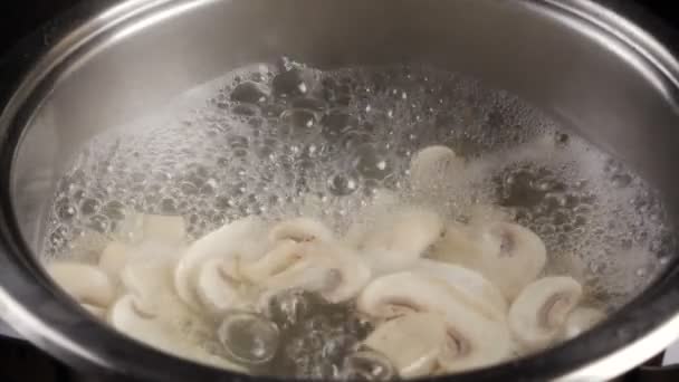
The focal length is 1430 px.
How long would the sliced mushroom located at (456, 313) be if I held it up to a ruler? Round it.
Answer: 5cm.
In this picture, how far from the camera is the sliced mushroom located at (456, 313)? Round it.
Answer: 43cm.
